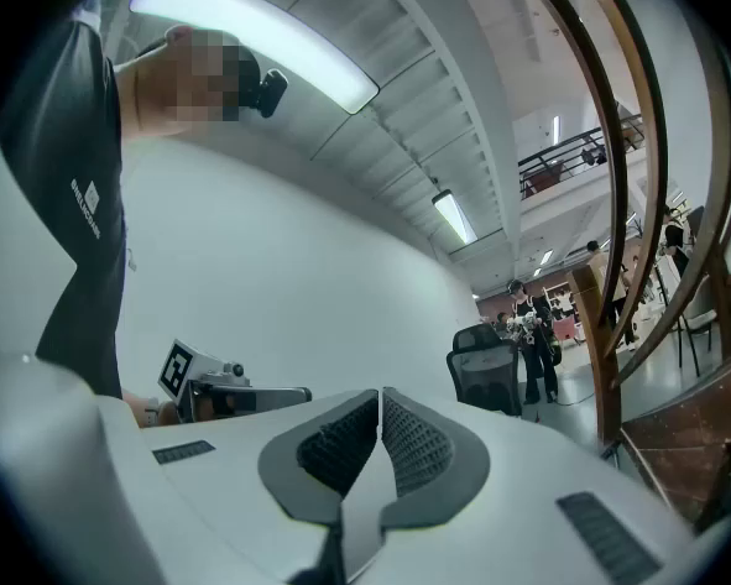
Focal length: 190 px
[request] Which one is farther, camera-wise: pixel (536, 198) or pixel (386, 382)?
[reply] Pixel (536, 198).
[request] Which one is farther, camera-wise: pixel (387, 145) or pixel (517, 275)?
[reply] Pixel (517, 275).
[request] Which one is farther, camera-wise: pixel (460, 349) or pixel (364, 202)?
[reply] Pixel (364, 202).
